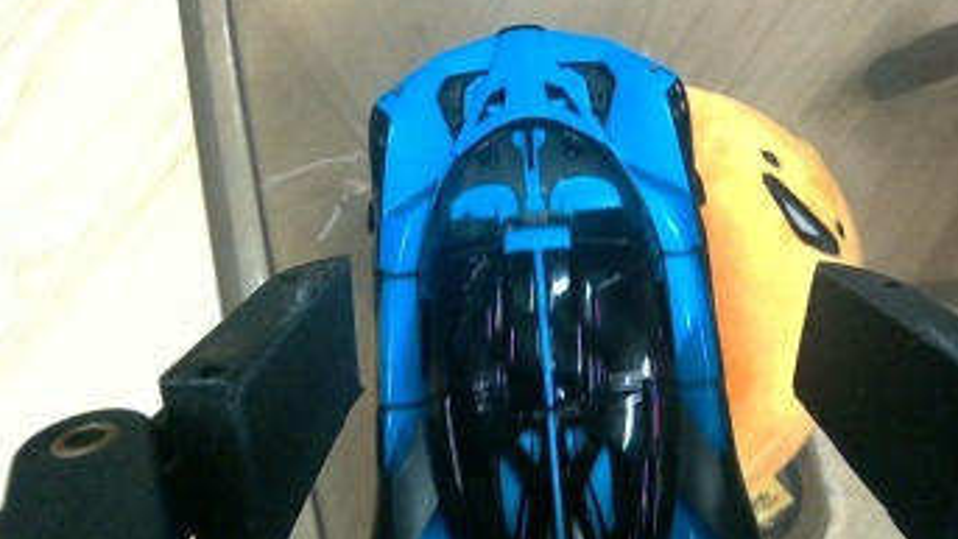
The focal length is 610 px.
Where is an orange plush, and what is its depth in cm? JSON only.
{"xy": [780, 224], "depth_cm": 14.3}
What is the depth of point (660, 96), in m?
0.128
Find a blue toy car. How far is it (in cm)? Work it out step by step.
Location: (565, 506)
Opposite edges: (378, 316), (713, 316)
Size in the image = 713 - 378 = 335 px
Actual size: about 5.7 cm
Distance = focal length * actual size / size in the image = 610 * 5.7 / 335 = 10.4 cm
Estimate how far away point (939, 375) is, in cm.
7.1
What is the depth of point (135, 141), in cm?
25.0
